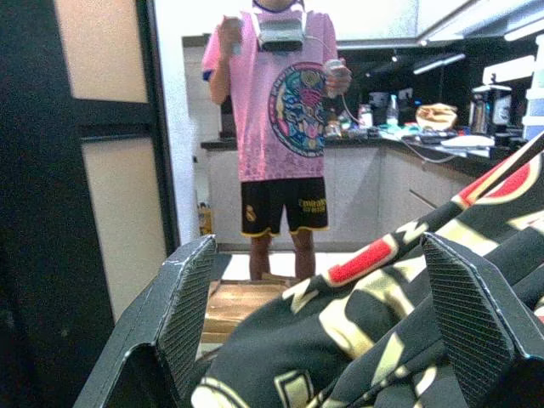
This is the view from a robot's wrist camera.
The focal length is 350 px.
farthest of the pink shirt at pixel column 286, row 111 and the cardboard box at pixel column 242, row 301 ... The pink shirt
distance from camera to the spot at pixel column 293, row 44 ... 122 centimetres
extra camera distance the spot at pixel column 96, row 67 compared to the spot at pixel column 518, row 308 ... 73 centimetres
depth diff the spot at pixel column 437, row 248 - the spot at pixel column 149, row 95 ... -88 centimetres
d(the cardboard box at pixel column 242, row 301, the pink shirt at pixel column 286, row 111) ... 68 centimetres
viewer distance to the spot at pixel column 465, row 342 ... 8 centimetres
